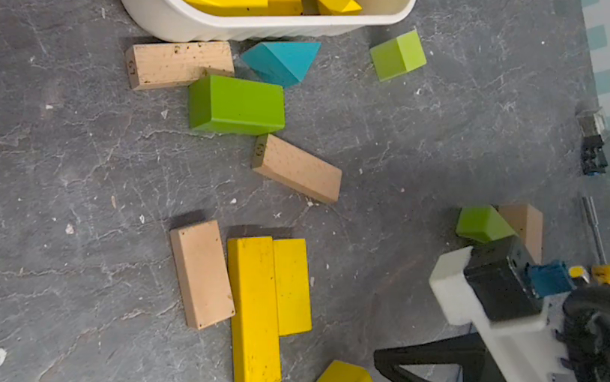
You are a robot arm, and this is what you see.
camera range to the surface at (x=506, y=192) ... 584 millimeters
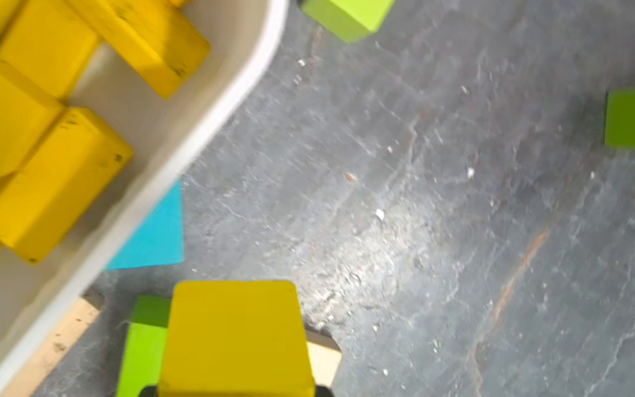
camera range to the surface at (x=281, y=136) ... 203 millimeters
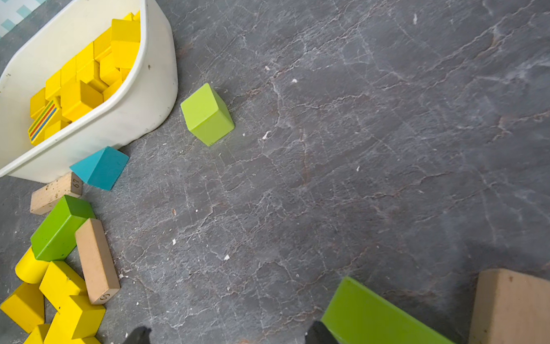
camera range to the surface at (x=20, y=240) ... 295 millimeters
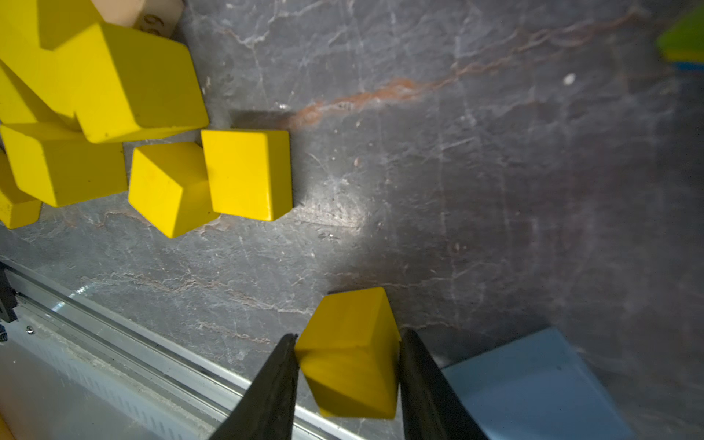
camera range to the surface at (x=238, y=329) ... 146 millimeters
